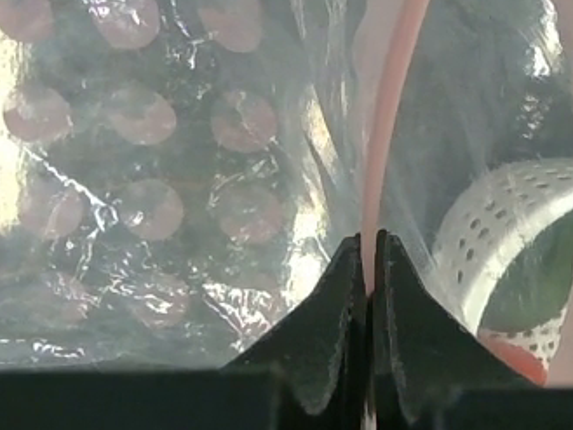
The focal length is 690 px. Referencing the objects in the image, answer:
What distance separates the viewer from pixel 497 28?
333mm

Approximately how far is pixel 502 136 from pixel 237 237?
0.149 metres

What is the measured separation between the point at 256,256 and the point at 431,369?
0.267 meters

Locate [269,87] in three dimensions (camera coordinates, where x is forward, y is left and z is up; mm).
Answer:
(312, 8, 58)

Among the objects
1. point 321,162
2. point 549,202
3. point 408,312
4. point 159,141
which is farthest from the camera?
point 321,162

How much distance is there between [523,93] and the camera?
13.76 inches

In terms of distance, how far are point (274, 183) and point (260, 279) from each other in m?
0.052

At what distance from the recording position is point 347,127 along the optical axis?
330mm

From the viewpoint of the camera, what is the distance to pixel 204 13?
11.48 inches

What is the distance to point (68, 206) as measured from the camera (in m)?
0.314

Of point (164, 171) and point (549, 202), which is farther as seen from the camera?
point (164, 171)

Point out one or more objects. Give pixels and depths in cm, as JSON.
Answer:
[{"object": "zip-top bag", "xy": [74, 96], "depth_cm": 29.5}]

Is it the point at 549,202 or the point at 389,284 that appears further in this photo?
the point at 549,202

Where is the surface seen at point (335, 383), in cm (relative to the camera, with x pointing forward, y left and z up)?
(7.8, -0.6, -1.9)

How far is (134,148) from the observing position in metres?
0.310

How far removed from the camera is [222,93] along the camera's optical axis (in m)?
0.308

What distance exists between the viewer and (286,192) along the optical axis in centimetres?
33.5

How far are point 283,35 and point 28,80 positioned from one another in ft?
0.349
